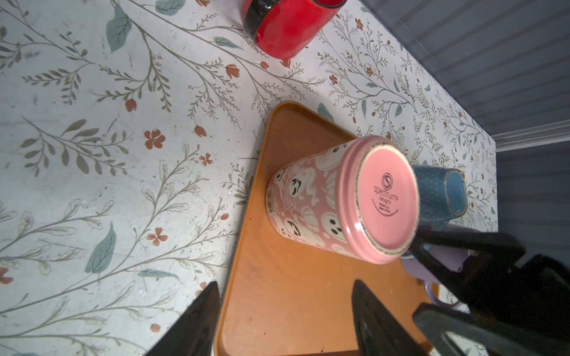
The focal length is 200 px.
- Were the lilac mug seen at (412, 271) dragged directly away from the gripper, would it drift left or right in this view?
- right
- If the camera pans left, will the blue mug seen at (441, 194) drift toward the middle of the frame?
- no
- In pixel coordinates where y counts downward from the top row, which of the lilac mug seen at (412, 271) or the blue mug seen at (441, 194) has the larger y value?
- the lilac mug
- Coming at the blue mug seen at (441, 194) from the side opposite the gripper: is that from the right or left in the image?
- right
